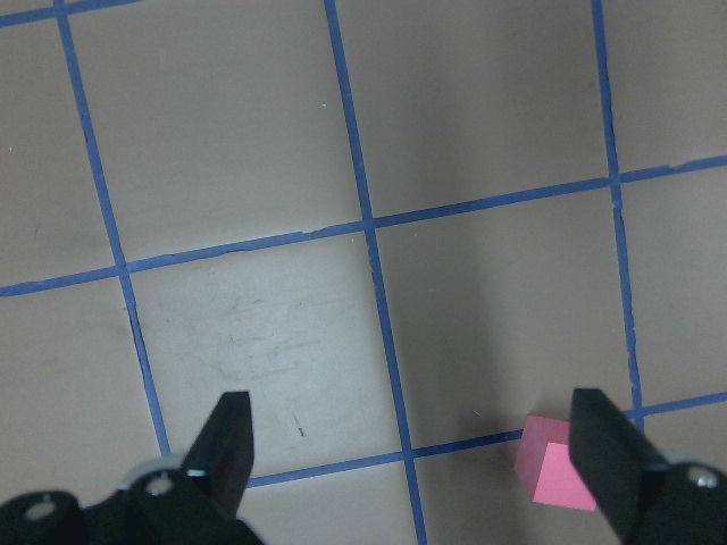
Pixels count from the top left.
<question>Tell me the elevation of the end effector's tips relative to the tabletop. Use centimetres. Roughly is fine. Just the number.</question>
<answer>35</answer>
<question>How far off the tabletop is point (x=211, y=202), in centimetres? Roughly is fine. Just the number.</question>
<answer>0</answer>
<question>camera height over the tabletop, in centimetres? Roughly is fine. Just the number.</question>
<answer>51</answer>
